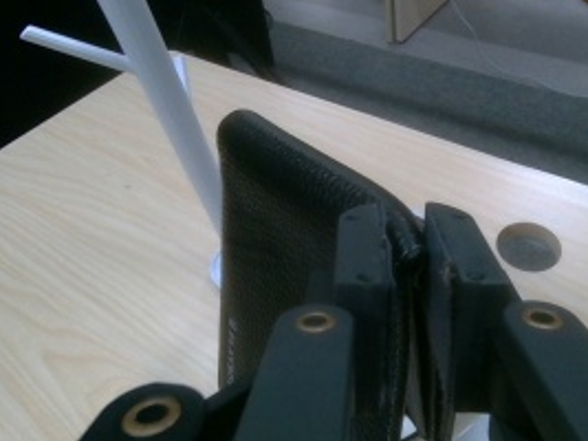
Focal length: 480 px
In this photo, of pixel (91,181) and pixel (296,40), the more distant one is pixel (296,40).
Of pixel (230,404) and pixel (58,254), the camera is closer to pixel (230,404).
From where the picture was taken, pixel (571,131) is about 1.36 meters away.
The camera is separated from pixel (271,7) by 2.19 meters.
The distance separating pixel (58,254) and pixel (271,7) is roughly 2.01 meters.
The range from the camera to pixel (472,76) is 1.61 meters.
